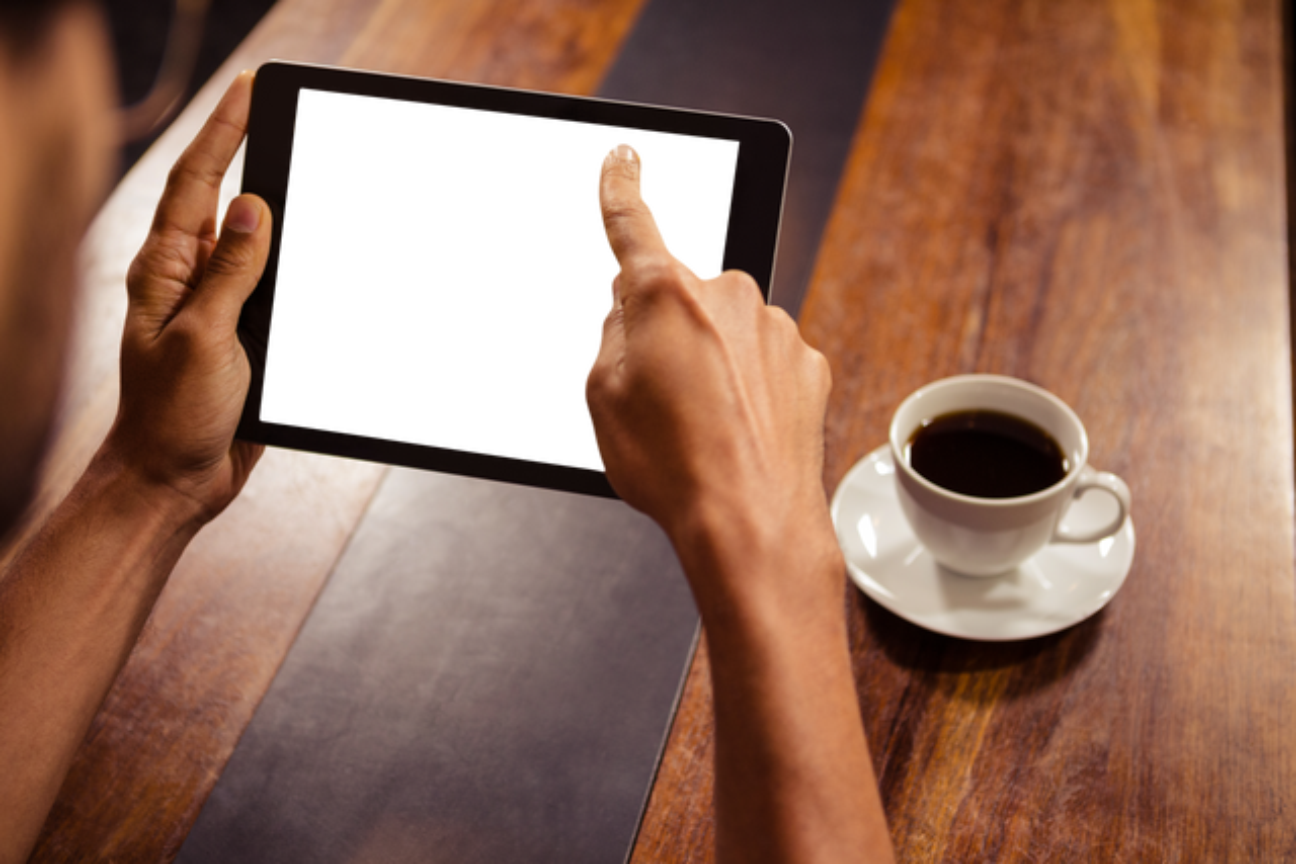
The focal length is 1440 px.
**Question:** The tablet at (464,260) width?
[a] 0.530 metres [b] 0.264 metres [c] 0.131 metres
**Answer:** b

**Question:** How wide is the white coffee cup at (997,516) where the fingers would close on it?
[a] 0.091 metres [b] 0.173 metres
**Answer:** a

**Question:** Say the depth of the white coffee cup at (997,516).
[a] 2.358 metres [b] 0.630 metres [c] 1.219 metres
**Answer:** b

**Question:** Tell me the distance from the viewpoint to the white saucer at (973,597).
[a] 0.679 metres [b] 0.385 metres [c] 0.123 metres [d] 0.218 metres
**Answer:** a

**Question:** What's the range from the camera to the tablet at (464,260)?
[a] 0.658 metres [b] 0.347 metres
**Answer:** a

